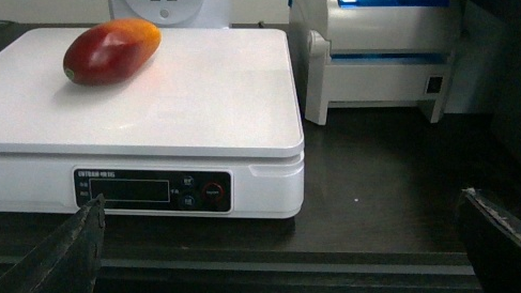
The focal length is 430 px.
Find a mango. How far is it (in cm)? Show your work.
Location: (107, 54)
Edges: (102, 23), (122, 80)
Apparent size = √((122 − 102)² + (80 − 23)²) = 60 px
Real size ≈ 6.2 cm
Distance = focal length × real size / apparent size = 430 × 6.2 / 60 = 44.4 cm
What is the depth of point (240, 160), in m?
0.359
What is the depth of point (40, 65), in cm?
49.0
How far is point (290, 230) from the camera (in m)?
0.393
